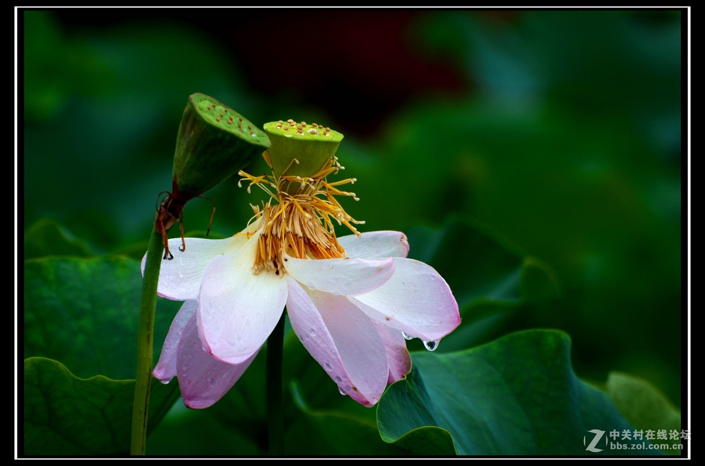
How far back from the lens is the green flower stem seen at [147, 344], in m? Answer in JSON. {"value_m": 0.579}
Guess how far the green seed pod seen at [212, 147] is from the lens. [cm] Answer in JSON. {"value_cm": 55.9}
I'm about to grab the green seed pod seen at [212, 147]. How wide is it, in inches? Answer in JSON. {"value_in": 2.3}
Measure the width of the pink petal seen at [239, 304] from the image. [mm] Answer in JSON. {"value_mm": 50}
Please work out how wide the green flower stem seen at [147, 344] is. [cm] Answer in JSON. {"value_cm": 0.7}
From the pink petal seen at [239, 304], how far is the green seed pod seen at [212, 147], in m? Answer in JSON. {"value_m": 0.115}
